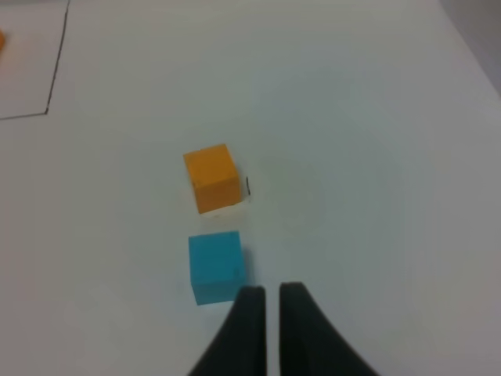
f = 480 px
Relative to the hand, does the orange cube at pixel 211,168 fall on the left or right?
left
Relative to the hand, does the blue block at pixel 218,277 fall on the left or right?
left
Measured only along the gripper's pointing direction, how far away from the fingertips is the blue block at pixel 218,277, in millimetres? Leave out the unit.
196
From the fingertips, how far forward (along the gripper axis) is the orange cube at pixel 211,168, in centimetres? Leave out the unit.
28.2
